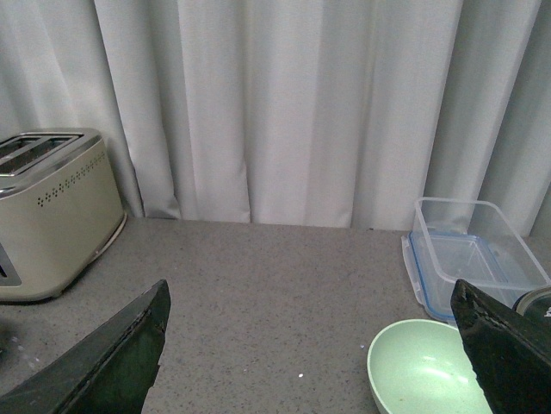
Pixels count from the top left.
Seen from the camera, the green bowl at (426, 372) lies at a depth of 37.8 cm.
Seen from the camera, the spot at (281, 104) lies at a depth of 54.5 cm.
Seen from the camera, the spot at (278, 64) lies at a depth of 51.4 cm.
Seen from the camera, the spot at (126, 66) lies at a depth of 51.7 cm.
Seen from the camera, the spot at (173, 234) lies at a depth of 63.4 cm.
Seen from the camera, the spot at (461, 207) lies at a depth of 59.3 cm.
